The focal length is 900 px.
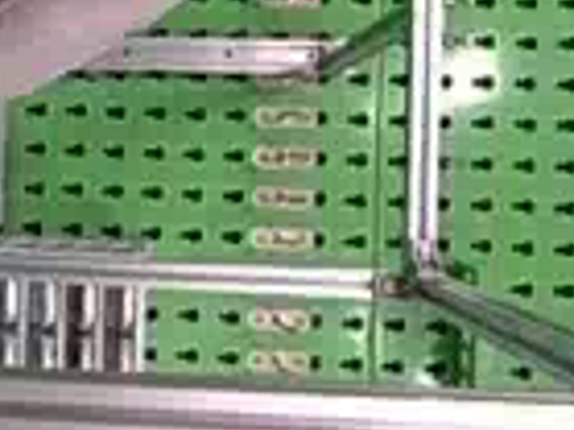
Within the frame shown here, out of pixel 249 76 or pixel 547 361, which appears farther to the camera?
pixel 249 76

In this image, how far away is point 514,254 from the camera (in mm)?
1170

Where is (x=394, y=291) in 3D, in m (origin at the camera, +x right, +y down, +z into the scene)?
(0.071, 0.053, 0.677)

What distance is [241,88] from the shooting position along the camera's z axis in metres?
1.118

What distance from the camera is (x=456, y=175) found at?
1.157m

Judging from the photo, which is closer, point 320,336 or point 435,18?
point 435,18

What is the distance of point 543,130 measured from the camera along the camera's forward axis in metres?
1.168

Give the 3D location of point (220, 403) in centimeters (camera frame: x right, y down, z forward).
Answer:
(-2.2, 6.0, 29.6)

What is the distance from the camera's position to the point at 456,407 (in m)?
0.305

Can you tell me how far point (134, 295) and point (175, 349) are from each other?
0.181 m

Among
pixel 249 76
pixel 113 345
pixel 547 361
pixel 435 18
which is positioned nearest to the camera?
pixel 547 361

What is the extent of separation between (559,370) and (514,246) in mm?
757

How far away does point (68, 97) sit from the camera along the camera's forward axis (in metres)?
1.089

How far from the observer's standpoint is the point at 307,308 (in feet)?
3.734

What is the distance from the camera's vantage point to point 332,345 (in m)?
1.145

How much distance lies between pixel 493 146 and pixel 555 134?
75 millimetres

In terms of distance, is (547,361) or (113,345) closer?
(547,361)

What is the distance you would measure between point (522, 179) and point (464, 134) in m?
0.087

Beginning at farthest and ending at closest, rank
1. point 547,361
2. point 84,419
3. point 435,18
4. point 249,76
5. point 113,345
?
1. point 249,76
2. point 113,345
3. point 435,18
4. point 547,361
5. point 84,419

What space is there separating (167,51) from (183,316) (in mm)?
326

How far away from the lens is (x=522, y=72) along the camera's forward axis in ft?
3.815

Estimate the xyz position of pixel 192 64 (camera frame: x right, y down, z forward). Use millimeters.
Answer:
(-116, -182, 1076)

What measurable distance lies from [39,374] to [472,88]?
3.069 feet
